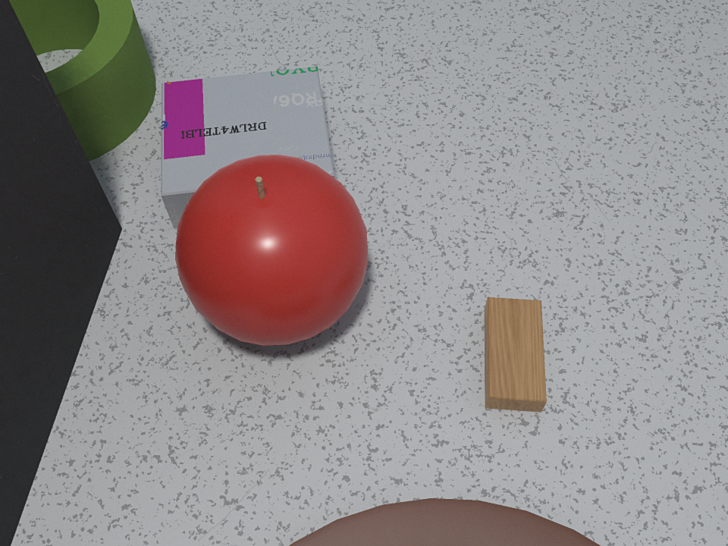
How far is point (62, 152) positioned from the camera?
300 mm

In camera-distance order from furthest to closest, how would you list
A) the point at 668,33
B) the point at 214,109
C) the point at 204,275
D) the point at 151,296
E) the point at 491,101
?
the point at 668,33 → the point at 491,101 → the point at 214,109 → the point at 151,296 → the point at 204,275

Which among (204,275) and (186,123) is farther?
(186,123)

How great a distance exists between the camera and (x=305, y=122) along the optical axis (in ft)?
1.199

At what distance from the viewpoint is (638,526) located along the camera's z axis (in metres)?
0.289

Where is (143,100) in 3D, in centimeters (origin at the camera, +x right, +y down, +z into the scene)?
(-11.8, -9.3, 39.9)

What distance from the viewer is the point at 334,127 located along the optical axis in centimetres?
40.1

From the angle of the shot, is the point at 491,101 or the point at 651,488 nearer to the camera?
the point at 651,488

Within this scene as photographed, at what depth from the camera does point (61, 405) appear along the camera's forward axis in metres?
0.318

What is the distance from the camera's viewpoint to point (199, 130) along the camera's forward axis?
363 millimetres

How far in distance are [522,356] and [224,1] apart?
0.951 feet

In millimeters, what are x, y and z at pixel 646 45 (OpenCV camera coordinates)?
(164, -132, 432)

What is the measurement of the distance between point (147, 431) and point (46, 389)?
4.4cm

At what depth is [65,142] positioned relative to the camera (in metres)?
0.301

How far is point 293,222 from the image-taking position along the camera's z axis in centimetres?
27.9

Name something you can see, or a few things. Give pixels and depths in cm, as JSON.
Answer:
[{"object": "box", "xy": [237, 127], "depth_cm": 36.4}]

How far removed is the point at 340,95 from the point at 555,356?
7.36 inches

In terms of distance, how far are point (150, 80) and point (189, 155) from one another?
0.078 m
